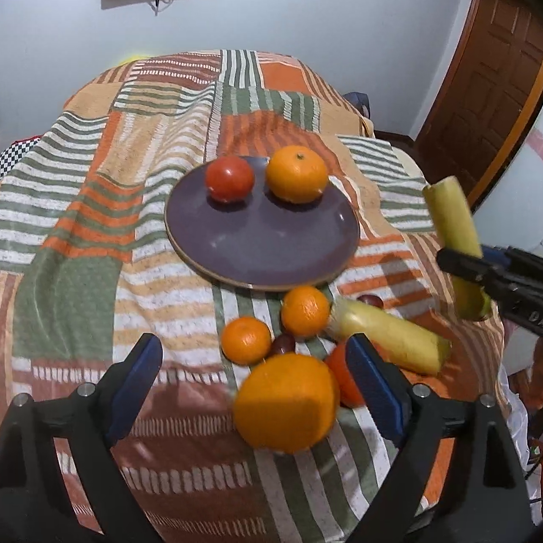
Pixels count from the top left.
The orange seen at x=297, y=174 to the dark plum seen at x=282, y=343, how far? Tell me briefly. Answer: Best guess: 16.0 cm.
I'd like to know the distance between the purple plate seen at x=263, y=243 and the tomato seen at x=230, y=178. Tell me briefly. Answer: 6.9 cm
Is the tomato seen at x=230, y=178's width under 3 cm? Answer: No.
